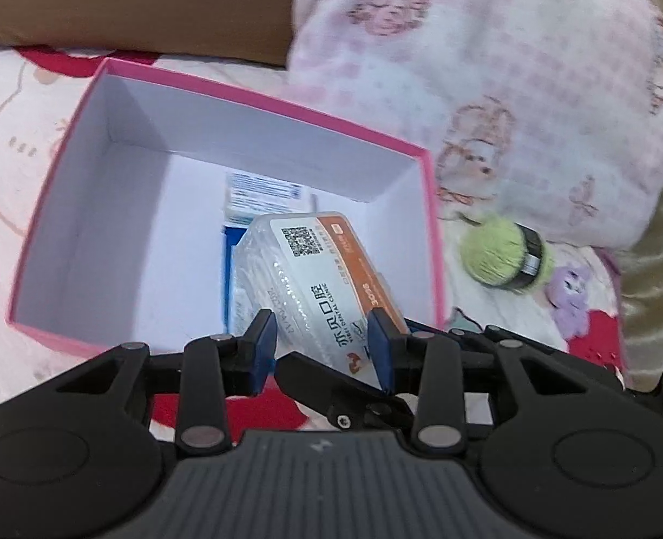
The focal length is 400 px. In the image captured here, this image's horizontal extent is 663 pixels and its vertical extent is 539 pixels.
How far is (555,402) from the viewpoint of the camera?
67 mm

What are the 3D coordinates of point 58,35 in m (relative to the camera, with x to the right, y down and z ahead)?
(-0.287, -0.236, 0.298)

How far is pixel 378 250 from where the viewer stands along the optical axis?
1.292ft

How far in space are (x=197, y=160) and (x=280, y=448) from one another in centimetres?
35.0

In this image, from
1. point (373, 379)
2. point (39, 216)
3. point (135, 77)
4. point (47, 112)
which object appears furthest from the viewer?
point (47, 112)

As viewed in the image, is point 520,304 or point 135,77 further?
point 520,304

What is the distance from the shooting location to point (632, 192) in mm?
485

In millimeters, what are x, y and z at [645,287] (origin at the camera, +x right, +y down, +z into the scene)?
(799, 71, 801)

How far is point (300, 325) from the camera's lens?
0.522 ft

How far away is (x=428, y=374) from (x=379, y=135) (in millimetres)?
272

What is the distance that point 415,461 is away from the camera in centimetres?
5.7

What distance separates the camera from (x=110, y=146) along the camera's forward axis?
1.064ft

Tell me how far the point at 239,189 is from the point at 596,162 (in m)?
0.46

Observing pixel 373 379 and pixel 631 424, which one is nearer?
pixel 631 424

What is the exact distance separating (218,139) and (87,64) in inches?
7.40

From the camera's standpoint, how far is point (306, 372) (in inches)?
5.63

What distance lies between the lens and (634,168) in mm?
458

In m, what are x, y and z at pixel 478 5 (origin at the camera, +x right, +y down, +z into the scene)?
(0.142, -0.242, 0.302)

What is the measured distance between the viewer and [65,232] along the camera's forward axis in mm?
253

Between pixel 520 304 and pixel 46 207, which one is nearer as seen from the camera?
pixel 46 207

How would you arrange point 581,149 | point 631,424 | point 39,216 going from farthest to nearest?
point 581,149
point 39,216
point 631,424

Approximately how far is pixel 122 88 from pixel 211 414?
0.960ft

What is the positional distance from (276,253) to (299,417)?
20.9 cm
